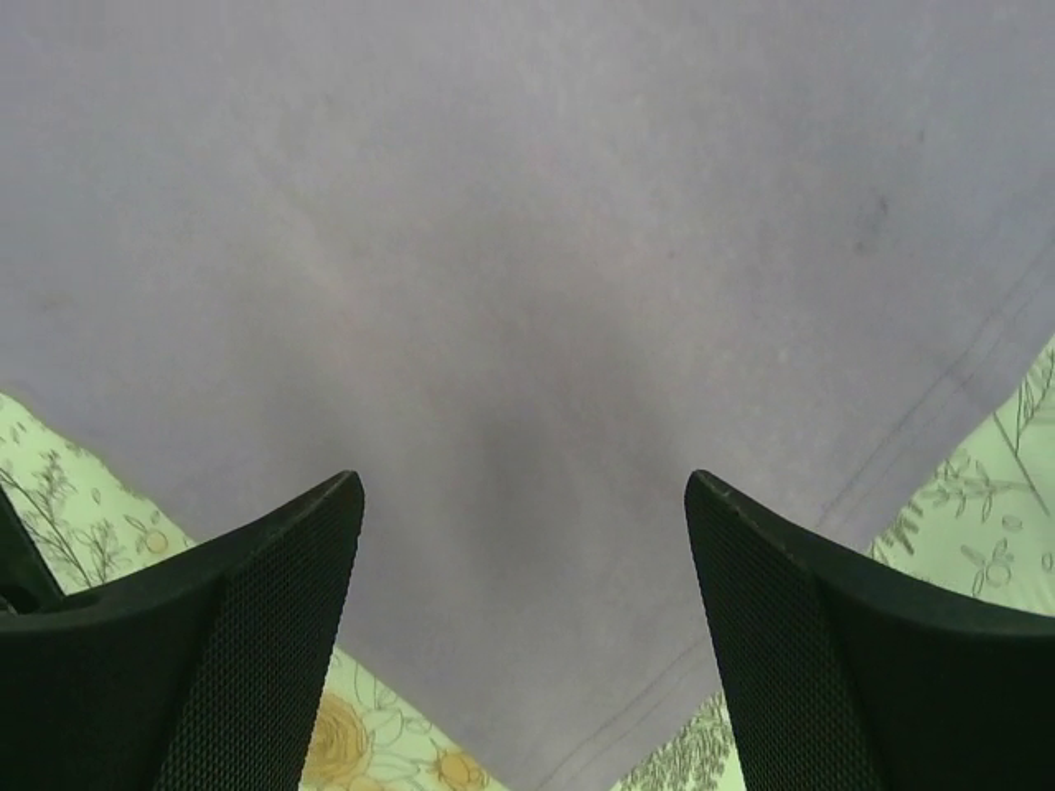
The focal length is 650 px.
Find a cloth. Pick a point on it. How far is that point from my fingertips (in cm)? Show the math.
Where the fingertips would meet: at (522, 486), depth ≈ 14.9 cm
Cloth: at (533, 262), depth ≈ 21.3 cm
Forward = object depth − fingertip depth = 21.3 − 14.9 = 6.4 cm
Right of the fingertips ≈ 0.3 cm
Down from the fingertips ≈ -6.5 cm
Distance = √(forward² + right² + down²) = √(6.4² + 0.3² + (-6.5)²) = 9.1 cm
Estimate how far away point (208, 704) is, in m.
0.080
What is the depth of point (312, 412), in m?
0.227
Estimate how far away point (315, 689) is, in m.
0.119
